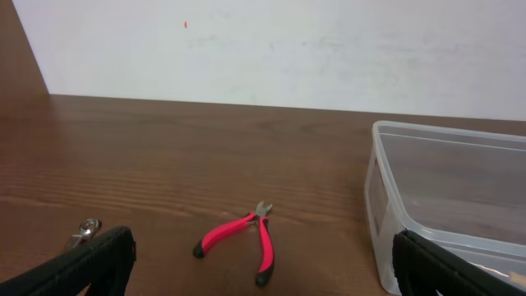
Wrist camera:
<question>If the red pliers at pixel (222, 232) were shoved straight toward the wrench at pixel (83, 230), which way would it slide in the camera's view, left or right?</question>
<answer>left</answer>
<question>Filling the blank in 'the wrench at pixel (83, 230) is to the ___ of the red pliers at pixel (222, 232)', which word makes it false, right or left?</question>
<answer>right</answer>
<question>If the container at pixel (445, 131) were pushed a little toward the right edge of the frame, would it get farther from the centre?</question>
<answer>yes</answer>
